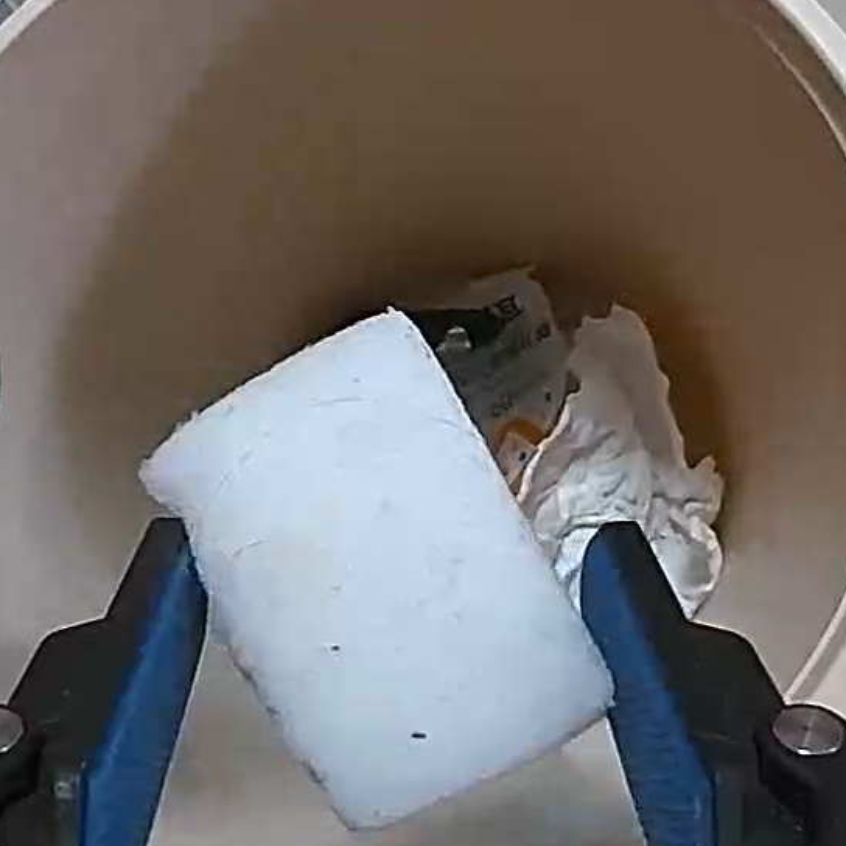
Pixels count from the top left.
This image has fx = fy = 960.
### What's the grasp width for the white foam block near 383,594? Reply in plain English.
The white foam block near 383,594 is roughly 37 mm across.

